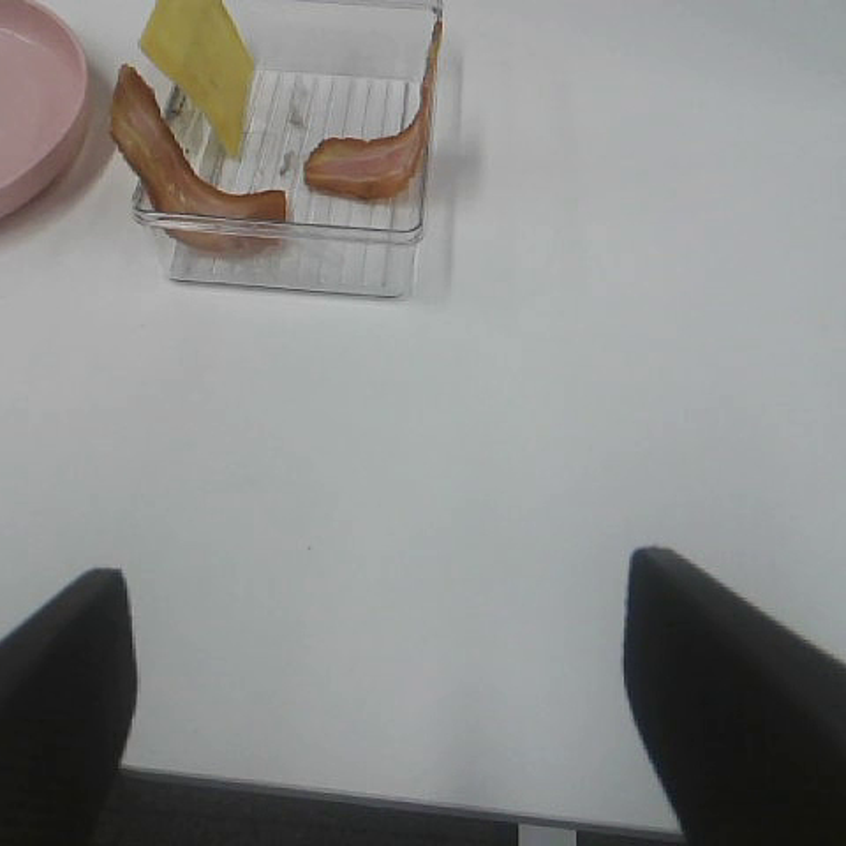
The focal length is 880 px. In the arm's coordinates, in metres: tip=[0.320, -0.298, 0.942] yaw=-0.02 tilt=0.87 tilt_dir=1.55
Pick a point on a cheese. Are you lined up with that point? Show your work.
Cheese: pixel (200, 60)
Going straight down, the gripper lands at: (347, 776)
Error right in the picture ~ -0.078 m
Error up in the picture ~ 0.337 m
Picture right, in the arm's axes = (cos(yaw), sin(yaw)) = (cos(-0.02), sin(-0.02)) = (1.000, -0.020)
Picture up, in the arm's axes = (-sin(yaw), cos(yaw)) = (0.020, 1.000)
Move = error right * picture right + error up * picture up = -0.078 * (1.000, -0.020) + 0.337 * (0.020, 1.000) = (-0.071, 0.339) m
Goal = tip + move = (0.320, -0.298) + (-0.071, 0.339) = (0.249, 0.041) m
Distance to move = sqrt((-0.071)**2 + 0.339**2) = 0.346 m
Lined up (within 0.02 m)? 0.346 >= 0.02, so no
